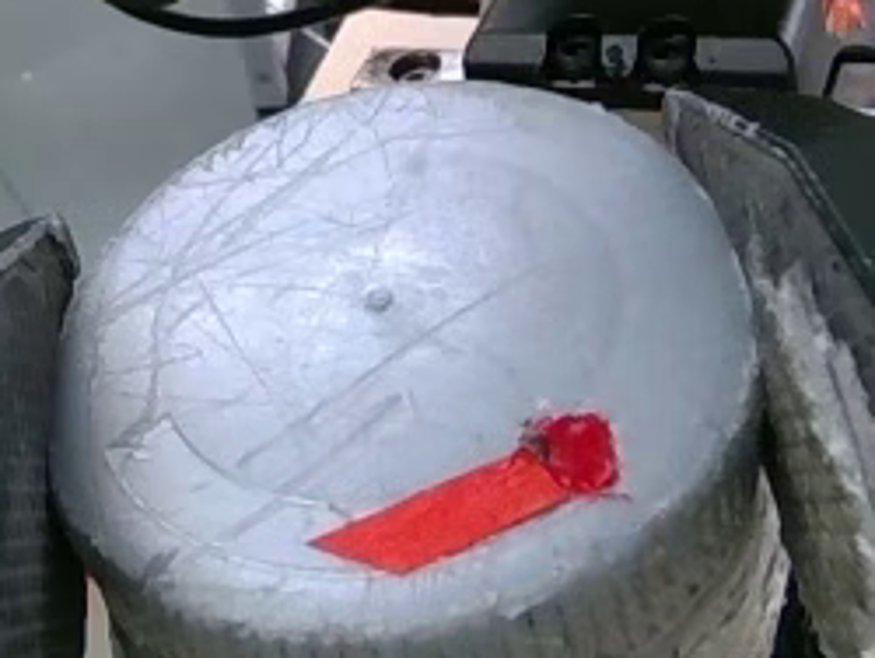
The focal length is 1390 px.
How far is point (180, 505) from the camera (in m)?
0.079
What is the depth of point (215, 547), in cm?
7.7
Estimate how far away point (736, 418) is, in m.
0.075
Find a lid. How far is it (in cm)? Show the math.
Location: (397, 425)
Edge pixels: (64, 411), (754, 411)
Span in the image = 754 - 64 = 690 px
True span ~ 4.1 cm
Depth = focal length * true span / span in the image = 1390 * 4.1 / 690 = 8.3 cm
